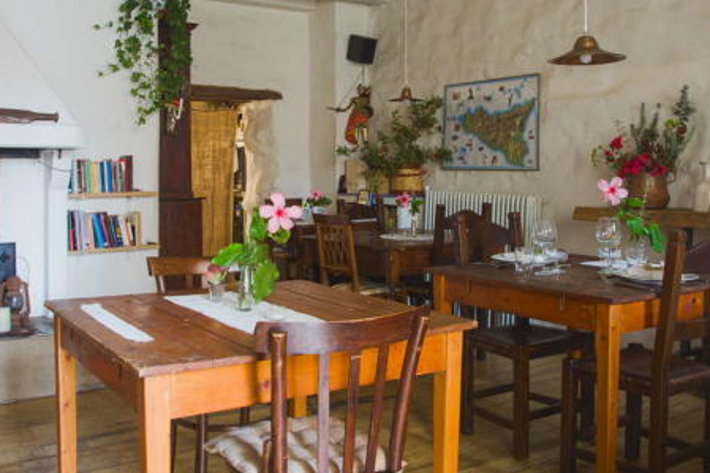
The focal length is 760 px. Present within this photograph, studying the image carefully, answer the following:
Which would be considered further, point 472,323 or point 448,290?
point 448,290

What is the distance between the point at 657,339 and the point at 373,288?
8.94 ft

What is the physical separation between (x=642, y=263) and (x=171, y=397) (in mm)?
2255

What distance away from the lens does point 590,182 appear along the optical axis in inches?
218

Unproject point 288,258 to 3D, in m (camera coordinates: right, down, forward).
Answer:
(-0.59, 0.19, 6.75)

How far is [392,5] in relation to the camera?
7348mm

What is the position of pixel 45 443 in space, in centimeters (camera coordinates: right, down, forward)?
(-141, 94, 345)

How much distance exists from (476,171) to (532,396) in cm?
323

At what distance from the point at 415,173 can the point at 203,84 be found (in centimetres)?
241

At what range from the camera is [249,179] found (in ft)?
26.3

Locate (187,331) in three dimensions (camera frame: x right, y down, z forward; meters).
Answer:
(-0.48, 0.27, 2.16)

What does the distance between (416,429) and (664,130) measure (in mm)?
2676

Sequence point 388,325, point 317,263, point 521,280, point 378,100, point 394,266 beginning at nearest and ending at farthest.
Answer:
point 388,325 < point 521,280 < point 394,266 < point 317,263 < point 378,100

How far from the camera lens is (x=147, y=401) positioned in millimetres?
1786

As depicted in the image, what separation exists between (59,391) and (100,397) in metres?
1.71

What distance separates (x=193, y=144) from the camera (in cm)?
771

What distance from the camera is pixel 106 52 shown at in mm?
5286

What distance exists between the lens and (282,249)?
22.8ft

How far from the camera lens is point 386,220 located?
6219mm

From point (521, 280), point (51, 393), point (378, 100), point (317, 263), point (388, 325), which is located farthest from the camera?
point (378, 100)

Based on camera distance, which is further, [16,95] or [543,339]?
[16,95]

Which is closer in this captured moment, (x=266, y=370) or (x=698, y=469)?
(x=266, y=370)

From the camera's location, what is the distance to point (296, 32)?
7.99m
